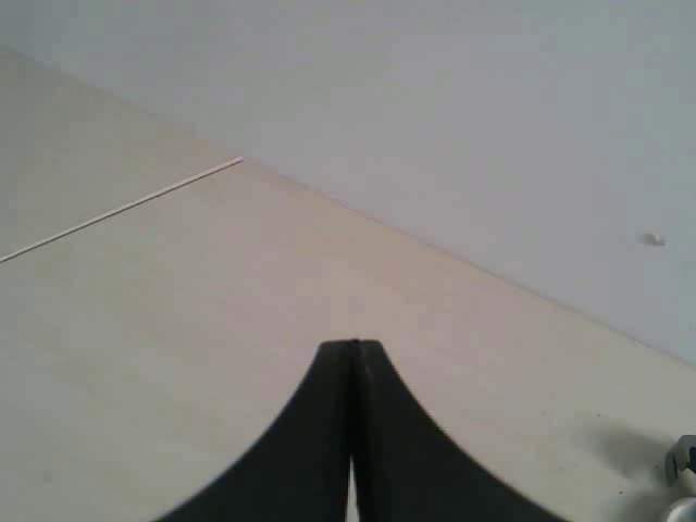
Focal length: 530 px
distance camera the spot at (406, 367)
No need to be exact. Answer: 47 centimetres or so.
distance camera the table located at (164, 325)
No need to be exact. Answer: 42 centimetres or so.
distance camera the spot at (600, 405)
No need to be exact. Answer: 51 centimetres or so.
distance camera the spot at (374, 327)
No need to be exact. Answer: 50 centimetres or so.
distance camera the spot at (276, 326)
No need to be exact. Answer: 46 centimetres or so.
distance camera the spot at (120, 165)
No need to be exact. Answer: 63 centimetres or so.
